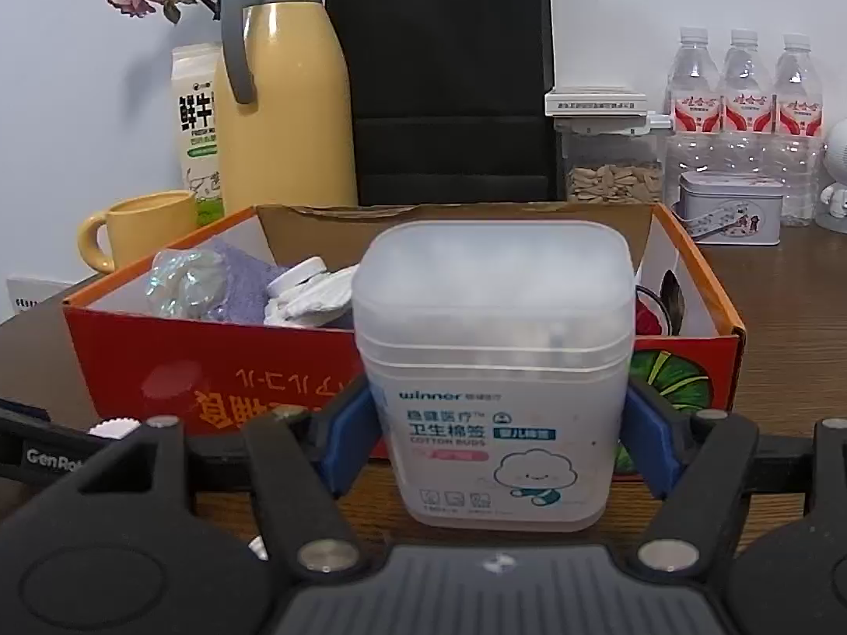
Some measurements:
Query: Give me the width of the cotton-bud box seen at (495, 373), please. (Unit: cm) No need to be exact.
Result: 5cm.
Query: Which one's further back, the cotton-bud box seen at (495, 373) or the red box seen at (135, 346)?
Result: The red box.
